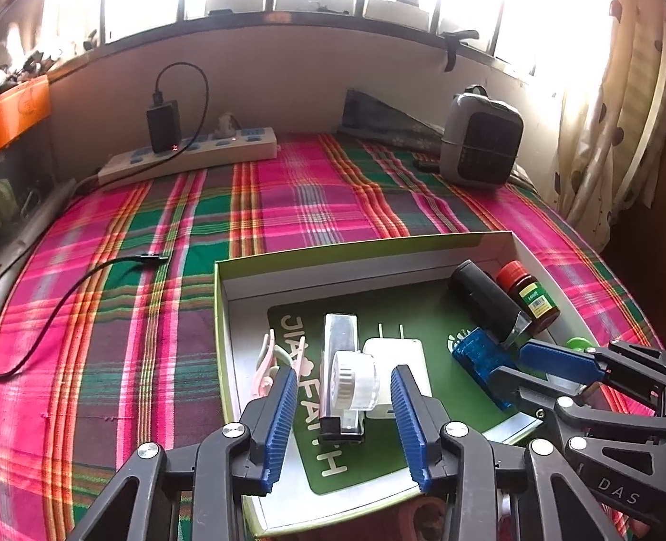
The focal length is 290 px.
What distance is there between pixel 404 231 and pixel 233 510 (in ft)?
0.827

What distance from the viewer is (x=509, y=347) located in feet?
0.582

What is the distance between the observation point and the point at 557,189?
1.505 ft

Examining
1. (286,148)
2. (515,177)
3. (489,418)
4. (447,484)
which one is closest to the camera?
(447,484)

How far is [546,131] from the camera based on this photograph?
521mm

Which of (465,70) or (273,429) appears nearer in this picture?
(273,429)

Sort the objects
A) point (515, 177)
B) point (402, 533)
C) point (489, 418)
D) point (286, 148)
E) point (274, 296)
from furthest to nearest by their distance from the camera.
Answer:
point (515, 177), point (286, 148), point (274, 296), point (489, 418), point (402, 533)

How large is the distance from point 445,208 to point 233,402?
291 millimetres

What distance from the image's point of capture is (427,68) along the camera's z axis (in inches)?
16.10

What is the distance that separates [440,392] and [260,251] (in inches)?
6.52

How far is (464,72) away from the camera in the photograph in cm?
41.9

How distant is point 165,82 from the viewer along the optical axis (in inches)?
12.89

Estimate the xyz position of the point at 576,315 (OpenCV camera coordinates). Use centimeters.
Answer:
(18.4, 2.9, 16.4)

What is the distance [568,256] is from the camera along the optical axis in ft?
0.942

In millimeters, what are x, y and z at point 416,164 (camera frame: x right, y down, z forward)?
(123, -160, 405)

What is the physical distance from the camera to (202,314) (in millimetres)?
178

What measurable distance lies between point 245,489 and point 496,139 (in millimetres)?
421

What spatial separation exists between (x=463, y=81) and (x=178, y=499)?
0.637m

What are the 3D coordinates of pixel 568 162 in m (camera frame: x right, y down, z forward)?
(0.470, -0.234, 0.422)

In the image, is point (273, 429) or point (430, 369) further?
point (430, 369)

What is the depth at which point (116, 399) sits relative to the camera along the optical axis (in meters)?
0.126

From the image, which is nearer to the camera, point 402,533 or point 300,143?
point 402,533

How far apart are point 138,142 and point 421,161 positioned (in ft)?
1.485
